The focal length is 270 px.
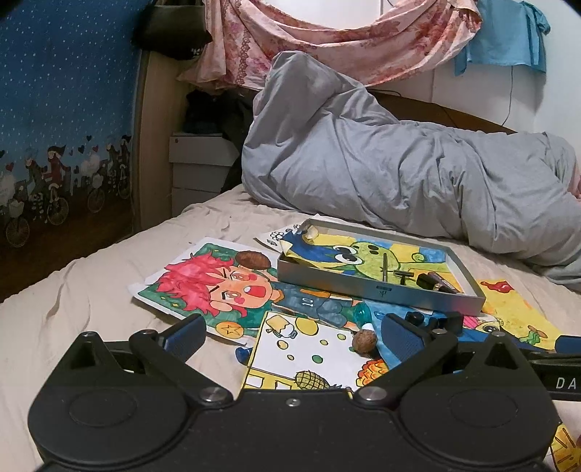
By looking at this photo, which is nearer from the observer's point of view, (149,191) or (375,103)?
(375,103)

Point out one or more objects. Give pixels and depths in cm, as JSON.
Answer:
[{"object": "beige bedsheet", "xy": [73, 298], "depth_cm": 28.0}, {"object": "walnut", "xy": [365, 340], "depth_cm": 28.5}, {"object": "shallow grey tray", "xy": [385, 291], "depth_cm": 39.0}, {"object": "bunched grey duvet", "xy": [399, 174], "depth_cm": 72.1}]

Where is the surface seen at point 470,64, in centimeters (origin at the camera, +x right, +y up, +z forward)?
(100.0, 105.5, 101.3)

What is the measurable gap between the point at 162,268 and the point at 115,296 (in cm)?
10.0

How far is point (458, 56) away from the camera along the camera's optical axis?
3.167 feet

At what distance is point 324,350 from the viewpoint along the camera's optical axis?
289 mm

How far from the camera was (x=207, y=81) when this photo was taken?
41.16 inches

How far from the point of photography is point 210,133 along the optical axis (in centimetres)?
108.6

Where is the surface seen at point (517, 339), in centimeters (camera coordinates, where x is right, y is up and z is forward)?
(34.6, -13.7, 29.5)

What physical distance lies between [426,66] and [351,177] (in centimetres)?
89.2

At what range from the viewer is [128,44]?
68.4 centimetres

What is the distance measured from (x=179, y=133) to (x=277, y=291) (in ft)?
3.609

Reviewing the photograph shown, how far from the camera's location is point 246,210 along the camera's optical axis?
2.438ft

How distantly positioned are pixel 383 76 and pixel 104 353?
56.21 inches

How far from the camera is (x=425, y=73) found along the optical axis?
1.153 m

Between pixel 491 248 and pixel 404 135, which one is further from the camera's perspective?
pixel 404 135

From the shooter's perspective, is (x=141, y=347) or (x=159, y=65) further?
(x=159, y=65)

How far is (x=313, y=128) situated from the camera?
896 mm
